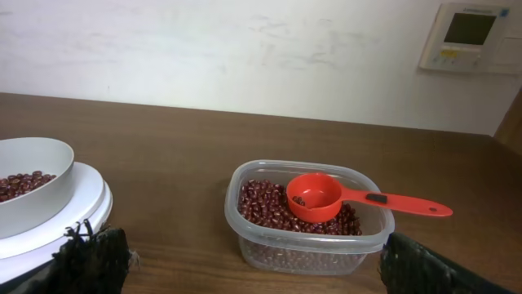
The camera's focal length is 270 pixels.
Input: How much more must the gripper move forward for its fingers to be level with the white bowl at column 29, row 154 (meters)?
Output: approximately 0.19 m
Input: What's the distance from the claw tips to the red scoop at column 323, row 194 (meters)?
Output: approximately 0.21 m
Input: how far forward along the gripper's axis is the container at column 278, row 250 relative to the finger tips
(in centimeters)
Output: approximately 11 cm
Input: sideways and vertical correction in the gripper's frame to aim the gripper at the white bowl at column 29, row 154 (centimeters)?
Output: left 26 cm, down 6 cm
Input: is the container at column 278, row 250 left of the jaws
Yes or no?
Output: no
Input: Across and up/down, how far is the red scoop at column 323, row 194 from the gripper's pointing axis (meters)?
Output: right 0.07 m, down 0.10 m
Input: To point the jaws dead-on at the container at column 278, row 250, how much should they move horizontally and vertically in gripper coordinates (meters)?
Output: right 0.02 m, down 0.11 m
